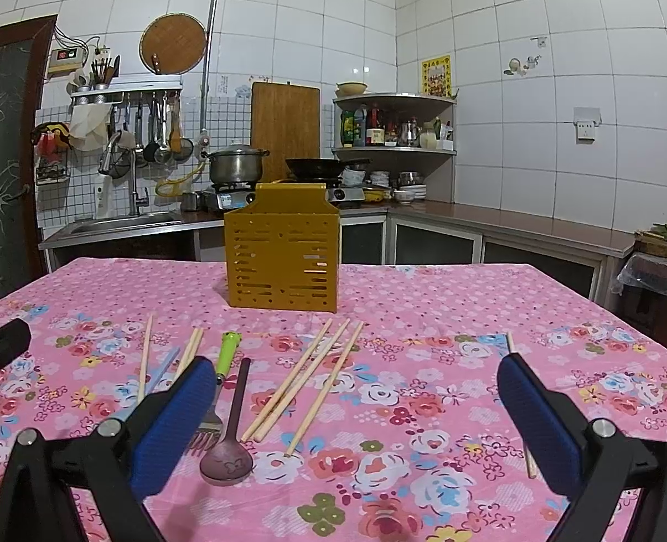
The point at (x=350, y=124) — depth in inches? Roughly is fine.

About 77 inches.

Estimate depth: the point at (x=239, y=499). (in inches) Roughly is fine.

About 7 inches.

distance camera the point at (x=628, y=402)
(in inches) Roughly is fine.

About 8 inches.

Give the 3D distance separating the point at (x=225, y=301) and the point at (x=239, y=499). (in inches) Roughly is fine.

About 13 inches.

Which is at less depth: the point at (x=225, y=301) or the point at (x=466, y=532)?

The point at (x=466, y=532).

